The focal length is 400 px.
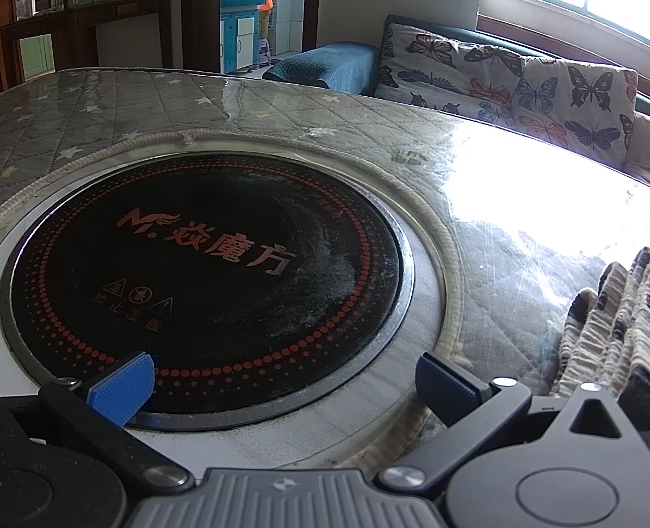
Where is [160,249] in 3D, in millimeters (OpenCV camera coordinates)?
(-83, -7, 190)

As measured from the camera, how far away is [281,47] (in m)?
3.703

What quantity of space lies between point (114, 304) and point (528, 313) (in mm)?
214

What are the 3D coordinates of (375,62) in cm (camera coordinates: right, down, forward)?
(23.7, -88.8, 160.8)

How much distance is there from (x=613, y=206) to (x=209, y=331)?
40.0cm

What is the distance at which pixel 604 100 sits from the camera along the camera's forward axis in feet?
4.391

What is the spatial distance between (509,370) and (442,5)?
2.000 meters

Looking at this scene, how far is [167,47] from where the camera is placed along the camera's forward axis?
7.291 ft

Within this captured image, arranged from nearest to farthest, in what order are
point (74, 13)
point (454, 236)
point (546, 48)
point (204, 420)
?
point (204, 420)
point (454, 236)
point (74, 13)
point (546, 48)

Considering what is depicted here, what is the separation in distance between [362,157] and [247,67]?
3480 mm

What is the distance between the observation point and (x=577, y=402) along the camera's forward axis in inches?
2.92

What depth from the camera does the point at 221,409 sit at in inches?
5.62

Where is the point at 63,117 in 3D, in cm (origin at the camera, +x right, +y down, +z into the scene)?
(-32.4, -18.6, 40.2)

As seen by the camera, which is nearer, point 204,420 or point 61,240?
point 204,420

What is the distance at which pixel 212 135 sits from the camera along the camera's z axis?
13.35 inches

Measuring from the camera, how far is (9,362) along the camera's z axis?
0.417ft

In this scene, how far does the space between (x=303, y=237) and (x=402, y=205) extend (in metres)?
0.086

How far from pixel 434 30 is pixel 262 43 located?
235.6cm

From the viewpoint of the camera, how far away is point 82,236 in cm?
20.9

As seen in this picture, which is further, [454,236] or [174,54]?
[174,54]

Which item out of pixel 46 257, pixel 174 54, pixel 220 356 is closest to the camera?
pixel 220 356

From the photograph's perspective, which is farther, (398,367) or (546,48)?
(546,48)

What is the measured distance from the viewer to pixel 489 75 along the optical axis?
4.809 feet
